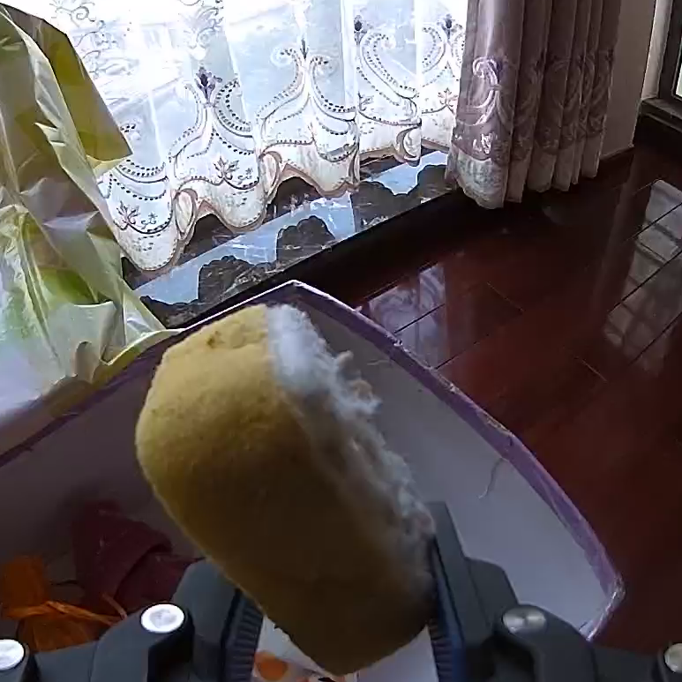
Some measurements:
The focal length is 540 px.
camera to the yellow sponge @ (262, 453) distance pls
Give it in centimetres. Approximately 7 centimetres
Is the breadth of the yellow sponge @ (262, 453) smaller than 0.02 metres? No
